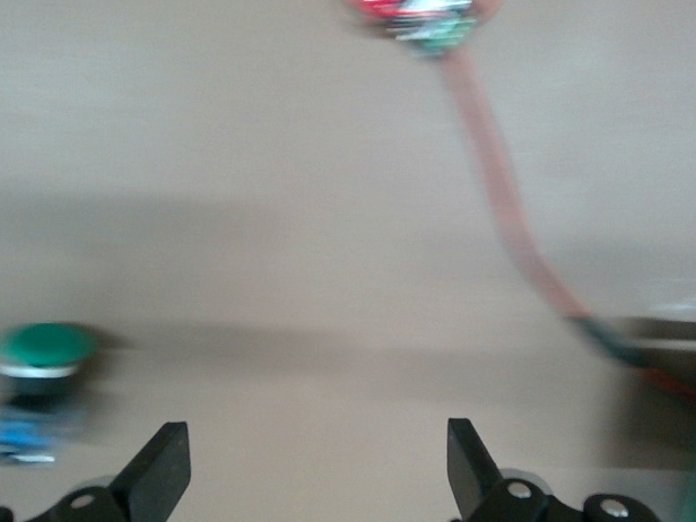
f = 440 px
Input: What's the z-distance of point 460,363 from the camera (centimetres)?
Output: Around 30 centimetres
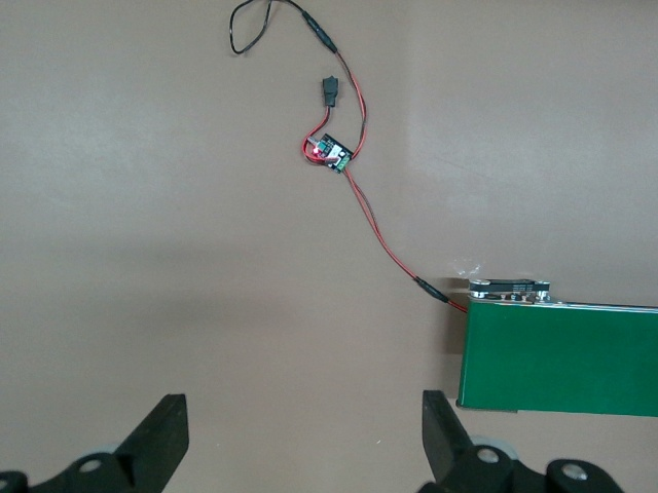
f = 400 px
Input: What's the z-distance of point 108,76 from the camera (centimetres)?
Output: Around 55 centimetres
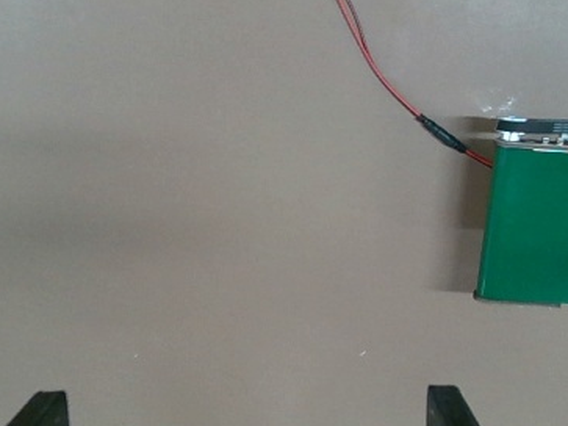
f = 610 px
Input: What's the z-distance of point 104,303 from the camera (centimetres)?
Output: Around 67 centimetres
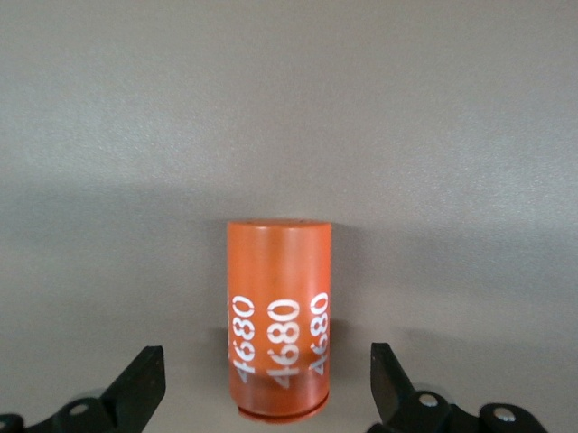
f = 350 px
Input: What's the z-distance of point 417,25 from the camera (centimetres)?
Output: Around 17 centimetres
